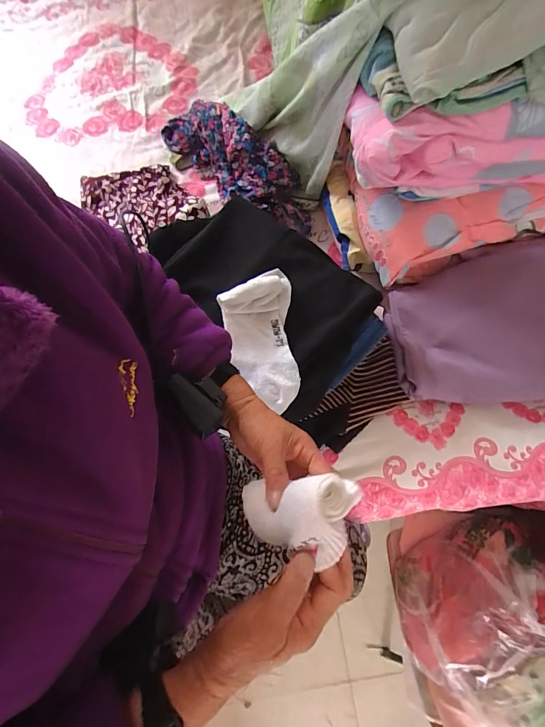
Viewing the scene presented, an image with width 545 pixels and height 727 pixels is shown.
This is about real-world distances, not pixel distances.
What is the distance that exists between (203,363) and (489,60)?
0.47 m

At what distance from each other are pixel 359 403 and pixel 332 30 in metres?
0.52

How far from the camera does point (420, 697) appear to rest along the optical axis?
69.4 cm

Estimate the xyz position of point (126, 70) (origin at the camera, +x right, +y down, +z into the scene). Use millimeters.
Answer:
(-369, -741, 909)

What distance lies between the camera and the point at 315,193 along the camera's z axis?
2.374ft

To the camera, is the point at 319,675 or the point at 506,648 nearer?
the point at 506,648

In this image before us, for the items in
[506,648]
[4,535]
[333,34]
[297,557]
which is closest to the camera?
[4,535]

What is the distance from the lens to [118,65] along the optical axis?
0.92m

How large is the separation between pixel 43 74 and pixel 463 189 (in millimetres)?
1089

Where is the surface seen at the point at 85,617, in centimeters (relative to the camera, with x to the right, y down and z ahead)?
(-12.5, 17.0, 24.0)

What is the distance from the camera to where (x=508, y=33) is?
15.45 inches

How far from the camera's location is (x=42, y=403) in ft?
0.71

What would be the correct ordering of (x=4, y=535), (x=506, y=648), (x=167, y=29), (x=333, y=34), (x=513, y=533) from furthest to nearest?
(x=167, y=29) → (x=513, y=533) → (x=506, y=648) → (x=333, y=34) → (x=4, y=535)

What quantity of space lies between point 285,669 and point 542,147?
4.464 feet

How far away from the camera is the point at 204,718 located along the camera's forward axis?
0.880ft

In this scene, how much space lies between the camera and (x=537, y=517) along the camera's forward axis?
721mm

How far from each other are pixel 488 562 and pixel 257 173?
86.8 centimetres

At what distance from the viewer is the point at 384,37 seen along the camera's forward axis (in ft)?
1.45

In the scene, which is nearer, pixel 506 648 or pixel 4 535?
pixel 4 535

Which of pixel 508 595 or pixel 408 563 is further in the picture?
pixel 408 563

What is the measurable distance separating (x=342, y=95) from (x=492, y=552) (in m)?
0.84

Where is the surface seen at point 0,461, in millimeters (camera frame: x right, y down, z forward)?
(-145, 52, 192)

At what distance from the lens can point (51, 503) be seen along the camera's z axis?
0.701 ft
